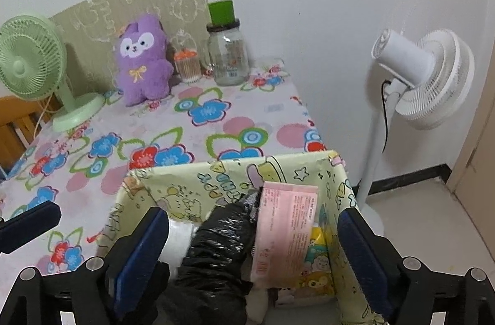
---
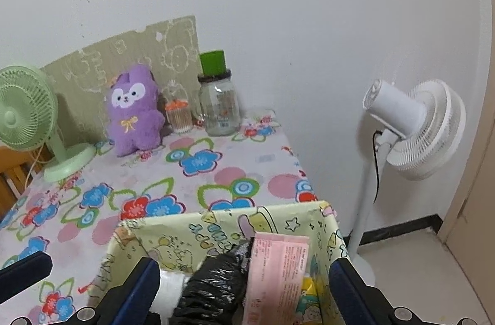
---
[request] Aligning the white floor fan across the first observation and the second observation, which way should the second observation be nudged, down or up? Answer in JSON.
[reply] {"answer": "up"}
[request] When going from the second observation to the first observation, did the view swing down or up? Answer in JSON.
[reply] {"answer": "down"}
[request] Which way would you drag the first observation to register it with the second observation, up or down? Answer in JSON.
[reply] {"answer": "down"}
